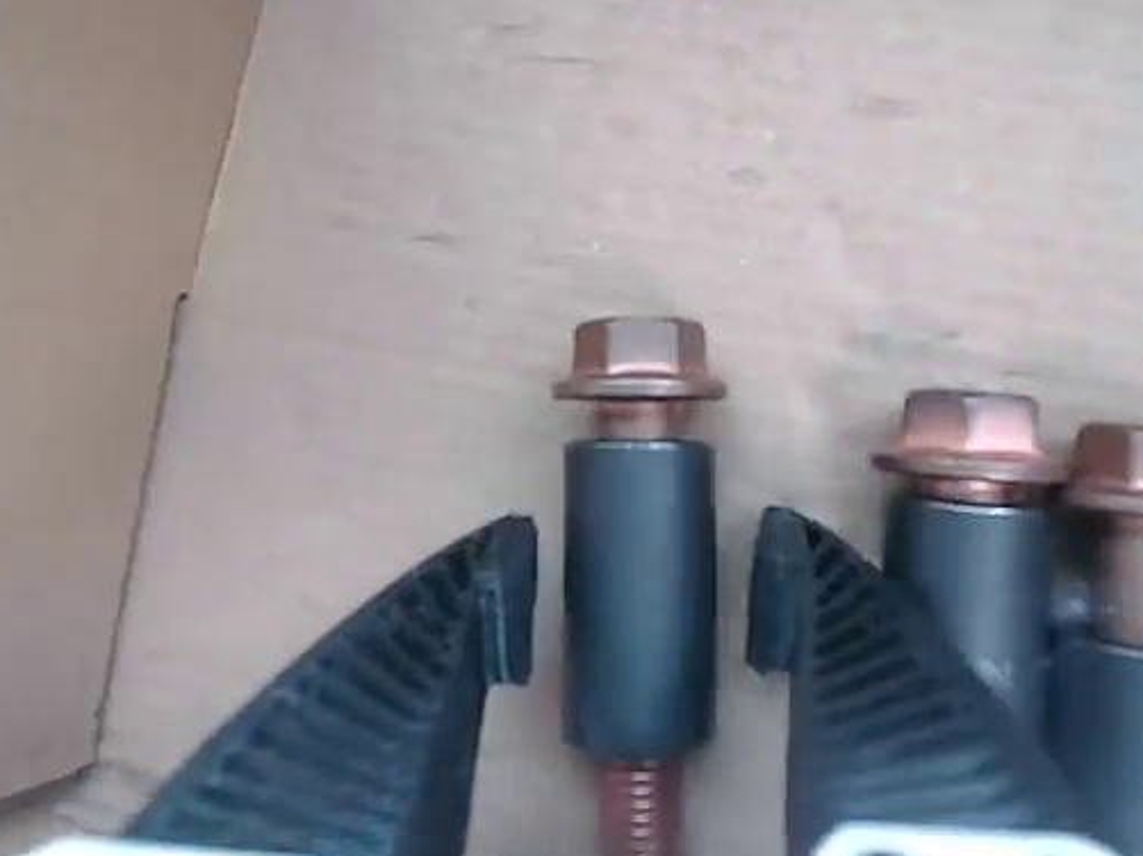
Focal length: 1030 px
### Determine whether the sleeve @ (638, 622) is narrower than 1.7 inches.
Yes

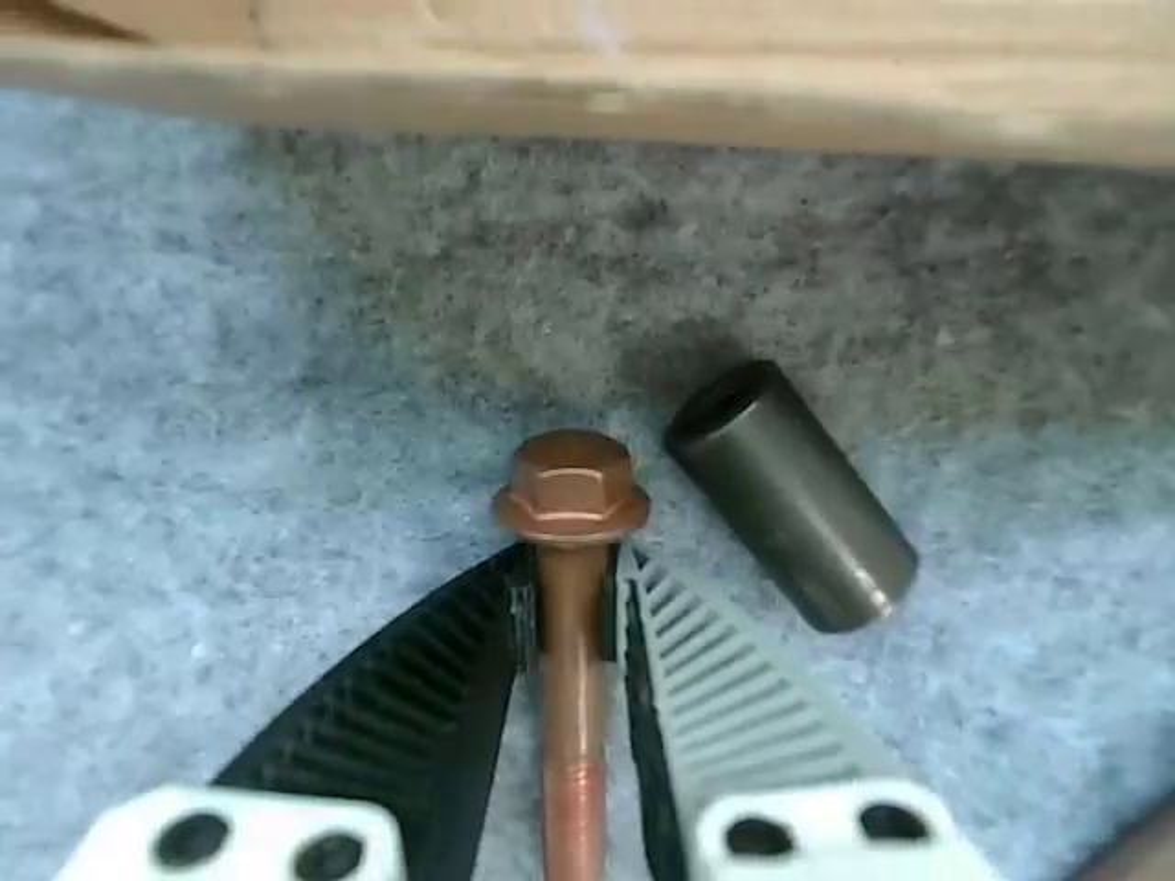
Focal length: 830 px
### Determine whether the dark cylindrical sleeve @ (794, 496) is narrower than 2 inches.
Yes

